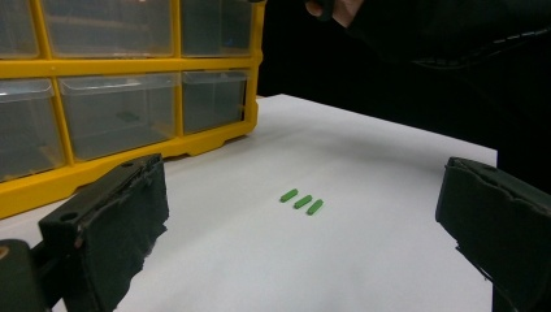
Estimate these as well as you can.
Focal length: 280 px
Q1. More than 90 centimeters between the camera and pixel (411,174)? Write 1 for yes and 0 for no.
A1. 0

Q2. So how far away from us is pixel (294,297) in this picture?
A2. 19.2 centimeters

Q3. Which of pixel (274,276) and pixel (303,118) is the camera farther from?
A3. pixel (303,118)

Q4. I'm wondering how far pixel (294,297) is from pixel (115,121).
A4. 23.9 centimeters

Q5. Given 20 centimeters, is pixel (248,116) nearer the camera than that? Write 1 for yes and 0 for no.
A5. 0

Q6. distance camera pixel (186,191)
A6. 29.2 centimeters

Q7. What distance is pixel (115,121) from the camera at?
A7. 28.5 centimeters

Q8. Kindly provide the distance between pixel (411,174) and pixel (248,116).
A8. 25.0 centimeters

